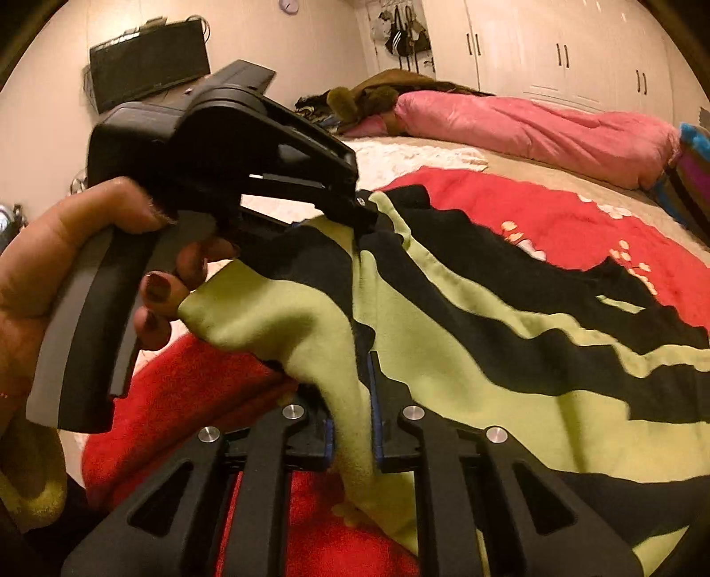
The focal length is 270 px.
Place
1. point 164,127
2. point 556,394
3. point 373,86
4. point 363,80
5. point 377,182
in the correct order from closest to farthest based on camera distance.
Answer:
point 164,127 < point 556,394 < point 377,182 < point 373,86 < point 363,80

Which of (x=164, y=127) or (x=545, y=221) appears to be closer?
(x=164, y=127)

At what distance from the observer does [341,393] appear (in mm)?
79

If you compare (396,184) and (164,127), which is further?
(396,184)

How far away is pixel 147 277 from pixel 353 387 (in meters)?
0.08

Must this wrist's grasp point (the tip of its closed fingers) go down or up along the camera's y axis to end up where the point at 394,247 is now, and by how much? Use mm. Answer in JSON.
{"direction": "up", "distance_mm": 61}

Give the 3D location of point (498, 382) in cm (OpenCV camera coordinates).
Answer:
(7.2, 4.5, 11.6)

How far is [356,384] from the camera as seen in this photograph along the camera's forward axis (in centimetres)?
8.4

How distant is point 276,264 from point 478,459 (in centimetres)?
9.1

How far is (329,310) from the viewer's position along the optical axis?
9.0 cm

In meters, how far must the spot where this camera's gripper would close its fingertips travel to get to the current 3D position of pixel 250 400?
0.09

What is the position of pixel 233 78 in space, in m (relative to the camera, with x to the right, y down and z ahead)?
(-0.063, -0.113, 0.101)

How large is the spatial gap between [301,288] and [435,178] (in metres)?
0.36

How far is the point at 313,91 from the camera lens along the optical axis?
6.624 feet

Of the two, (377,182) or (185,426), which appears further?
(377,182)

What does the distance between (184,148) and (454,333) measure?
14.3 cm

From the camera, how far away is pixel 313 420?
7.7 centimetres

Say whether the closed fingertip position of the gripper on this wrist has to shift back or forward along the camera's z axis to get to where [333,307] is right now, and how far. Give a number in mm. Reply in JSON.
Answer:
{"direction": "back", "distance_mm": 38}

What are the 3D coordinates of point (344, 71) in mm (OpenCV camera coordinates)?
(-90, -2385, 2234)

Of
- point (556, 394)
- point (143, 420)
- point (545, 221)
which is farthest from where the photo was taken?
point (545, 221)

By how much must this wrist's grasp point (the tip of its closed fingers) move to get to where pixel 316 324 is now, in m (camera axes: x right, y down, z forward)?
(-0.013, -0.026, -0.043)

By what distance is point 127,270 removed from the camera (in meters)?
0.07

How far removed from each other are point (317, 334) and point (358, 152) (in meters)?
0.72

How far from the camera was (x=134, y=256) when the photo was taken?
0.08 m

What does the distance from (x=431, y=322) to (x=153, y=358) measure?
0.24 m

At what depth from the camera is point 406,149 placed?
2.153 ft

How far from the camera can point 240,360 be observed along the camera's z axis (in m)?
0.18
